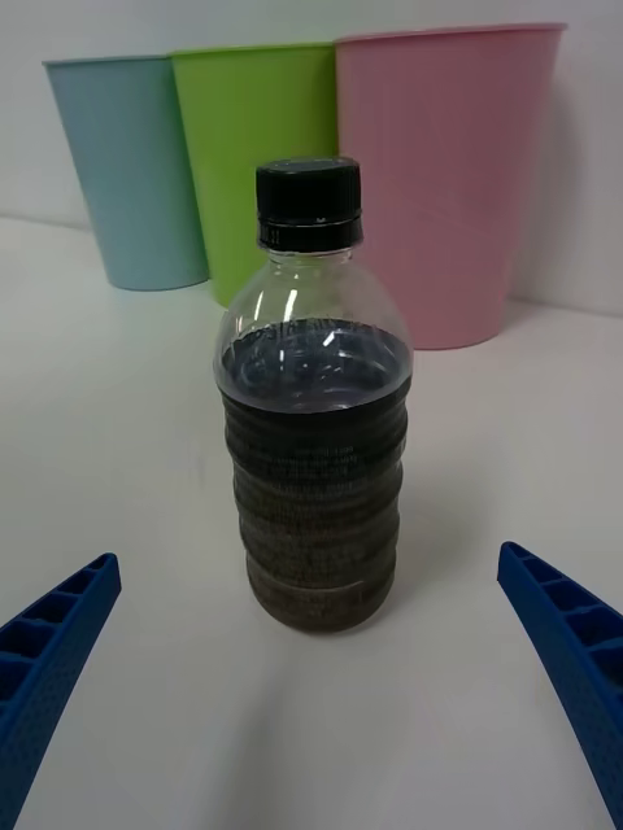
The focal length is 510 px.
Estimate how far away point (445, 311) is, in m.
0.422
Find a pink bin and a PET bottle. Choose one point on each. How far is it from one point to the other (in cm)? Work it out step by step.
Pink bin: pixel (448, 183), depth: about 36.4 cm
PET bottle: pixel (313, 403), depth: about 15.4 cm
Difference across the image: about 19.3 cm
Depth difference = 36.4 - 15.4 = 21.0 cm
Total distance = sqrt(difference across the image^2 + depth difference^2) = sqrt(19.3^2 + 21.0^2) = 28.5 cm
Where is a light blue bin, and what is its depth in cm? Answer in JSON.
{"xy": [130, 170], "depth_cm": 51.6}
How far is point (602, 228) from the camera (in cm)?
45.2
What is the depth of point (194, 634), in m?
0.226
